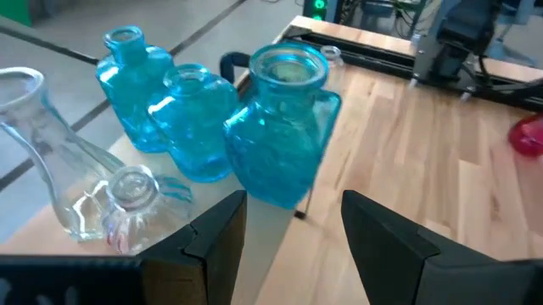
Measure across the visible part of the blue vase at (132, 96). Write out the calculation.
Actual size: about 10.0 cm
Edges: (129, 137), (138, 28)
Apparent size = sqrt((138 - 129)^2 + (137 - 28)^2) = 109 px
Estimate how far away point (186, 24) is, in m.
2.610
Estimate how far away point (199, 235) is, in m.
0.067
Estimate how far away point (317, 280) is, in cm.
34.0
